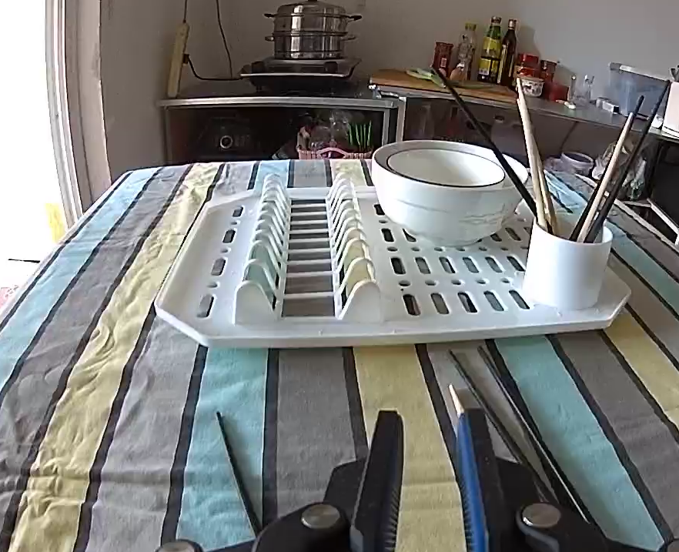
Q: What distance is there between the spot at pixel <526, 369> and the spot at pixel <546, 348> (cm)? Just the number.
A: 3.3
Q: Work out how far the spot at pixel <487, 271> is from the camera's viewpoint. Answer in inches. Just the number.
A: 16.2
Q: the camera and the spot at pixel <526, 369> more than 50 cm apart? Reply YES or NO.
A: NO.
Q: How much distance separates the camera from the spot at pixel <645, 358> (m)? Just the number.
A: 0.312
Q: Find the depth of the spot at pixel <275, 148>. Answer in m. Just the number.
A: 1.502
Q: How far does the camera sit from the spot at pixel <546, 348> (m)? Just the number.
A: 0.325
